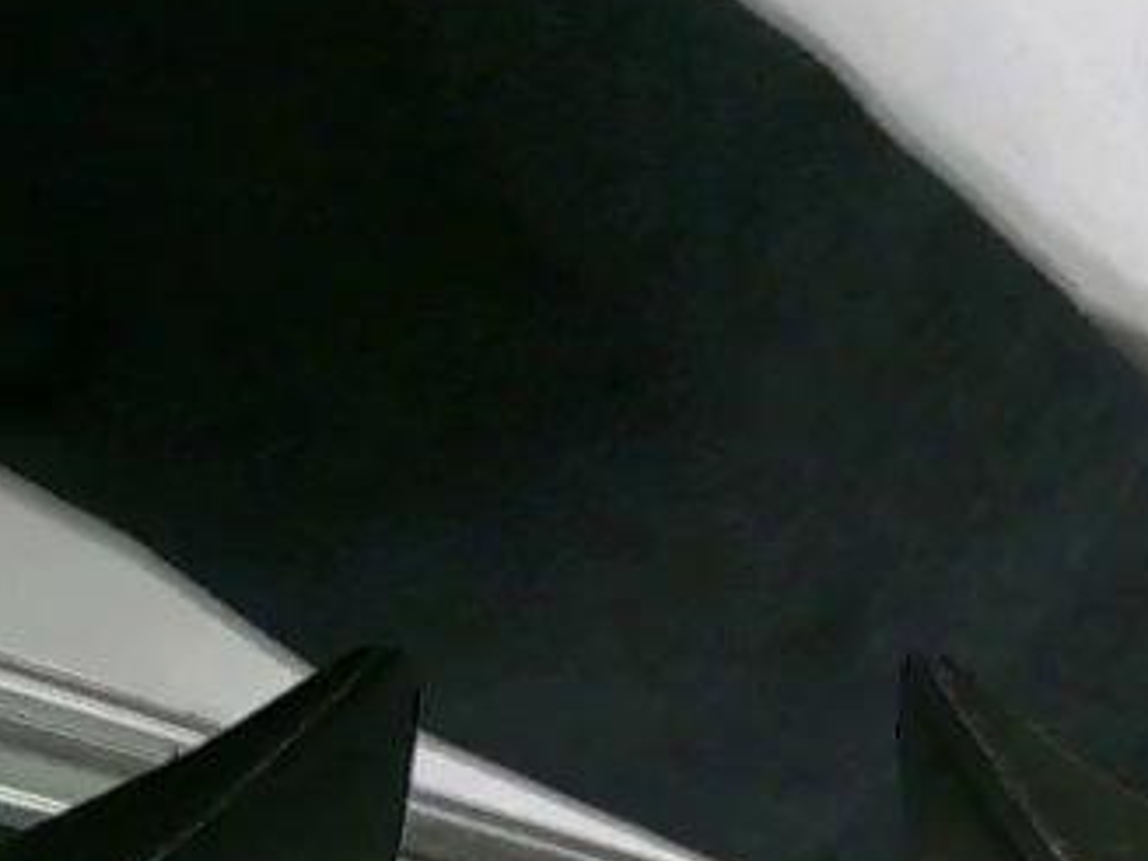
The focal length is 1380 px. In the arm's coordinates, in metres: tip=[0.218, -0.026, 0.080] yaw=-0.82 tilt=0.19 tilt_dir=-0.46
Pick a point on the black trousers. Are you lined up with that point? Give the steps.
Black trousers: at (131, 57)
Where the gripper would land: (576, 295)
Offset right in the image ≈ -0.050 m
Offset up in the image ≈ 0.042 m
Image right, in the arm's axes = (cos(yaw), sin(yaw)) = (cos(-0.82), sin(-0.82)) = (0.682, -0.731)
Image up, in the arm's axes = (-sin(yaw), cos(yaw)) = (0.731, 0.682)
Move = offset right × image right + offset up × image up = -0.050 × (0.682, -0.731) + 0.042 × (0.731, 0.682) = (-0.003, 0.065) m
Target = tip + move = (0.218, -0.026) + (-0.003, 0.065) = (0.215, 0.039) m
Distance to move = √((-0.003)² + 0.065²) = 0.065 m
Lined up (within 0.02 m)? 0.065 ≥ 0.02, so no
